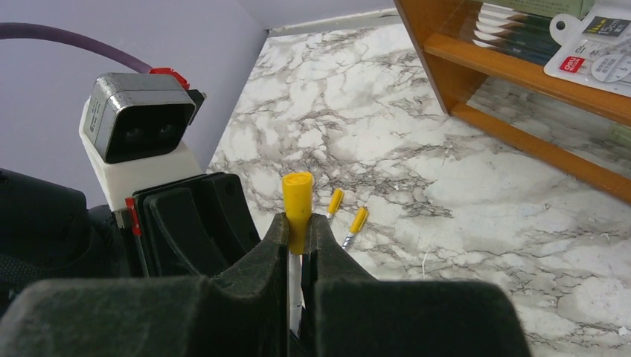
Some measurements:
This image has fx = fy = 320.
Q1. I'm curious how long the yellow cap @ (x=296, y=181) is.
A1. 33 mm

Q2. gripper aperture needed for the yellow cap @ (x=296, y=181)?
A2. 11 mm

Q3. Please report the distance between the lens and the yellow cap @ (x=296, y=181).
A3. 131 mm

